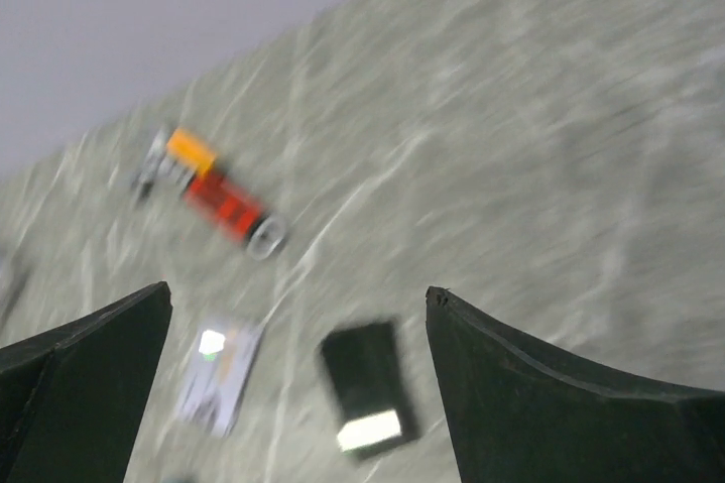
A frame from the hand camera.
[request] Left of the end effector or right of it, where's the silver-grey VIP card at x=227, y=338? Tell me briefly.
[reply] Going by the photo, left.
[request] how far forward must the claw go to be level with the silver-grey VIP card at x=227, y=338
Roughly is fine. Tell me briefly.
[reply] That'd be 10cm.
